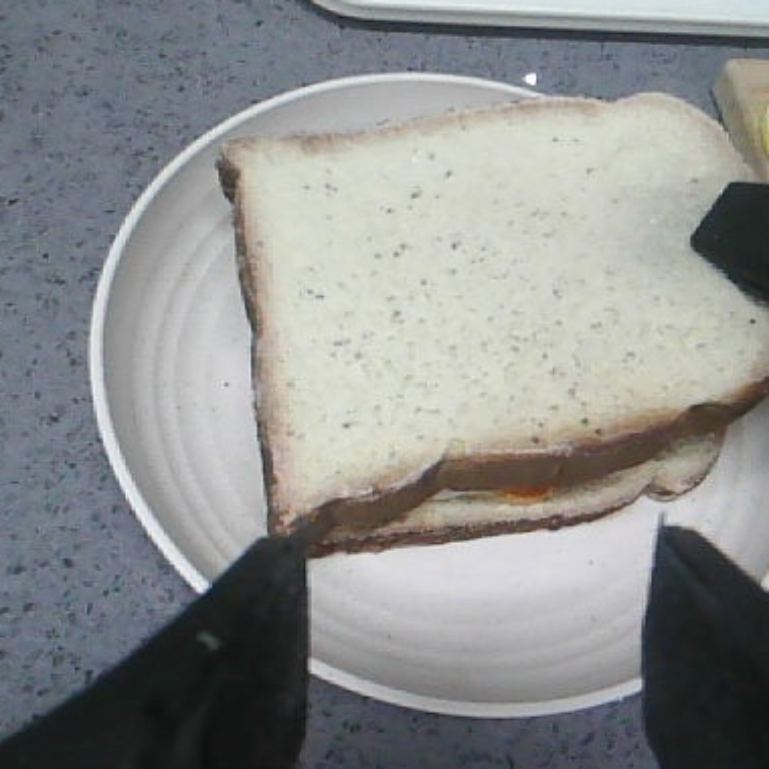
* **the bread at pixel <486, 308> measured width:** 12 cm
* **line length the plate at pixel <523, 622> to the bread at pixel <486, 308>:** 8 cm
